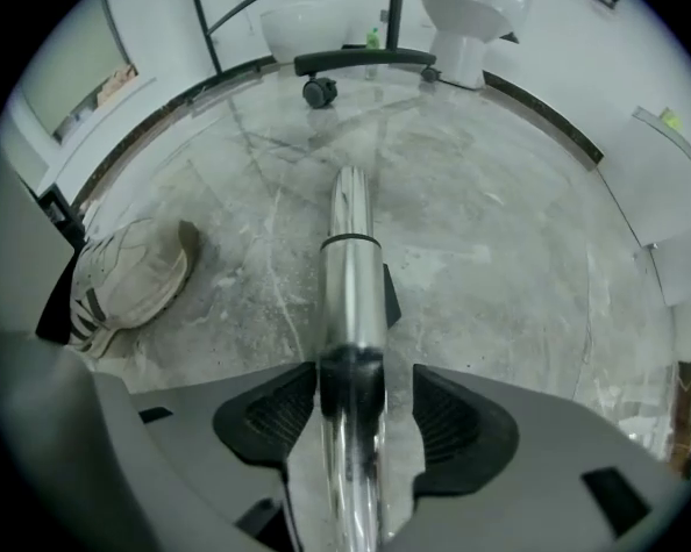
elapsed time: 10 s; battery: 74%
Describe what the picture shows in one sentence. A gripper holds a shiny metal tube above a grey marbled floor, with a shoe at the left and white bathroom fixtures and a wheeled stand in the background.
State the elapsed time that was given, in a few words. 10 s
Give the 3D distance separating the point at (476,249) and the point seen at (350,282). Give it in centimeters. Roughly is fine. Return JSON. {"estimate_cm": 13}
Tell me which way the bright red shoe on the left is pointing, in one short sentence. The shoe on the left is not bright red; it is a pale, whitish colour with dark stripes.
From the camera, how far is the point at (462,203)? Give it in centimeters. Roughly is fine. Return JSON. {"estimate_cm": 15}
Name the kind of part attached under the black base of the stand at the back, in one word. Wheels
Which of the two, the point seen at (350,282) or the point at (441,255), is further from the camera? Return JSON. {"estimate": "point at (441,255)"}
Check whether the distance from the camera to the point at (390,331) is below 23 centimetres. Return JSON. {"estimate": true}
